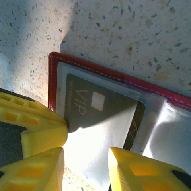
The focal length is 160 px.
What's the depth to the credit card at (91, 115) in mm? Just the number.
102

What's the z-distance of the point at (28, 44) from the camera in mm? Just the number.
130

How far away does the point at (172, 144) sit from the point where this was shot in mm? Just the number.
78

Does the point at (54, 82) or the point at (9, 123) sit farther from the camera?
point at (54, 82)

which one closer to camera, the point at (184, 63) or the point at (102, 167)?
point at (184, 63)

is the point at (67, 35) closer than 180 millimetres to the camera
True or false?
True.

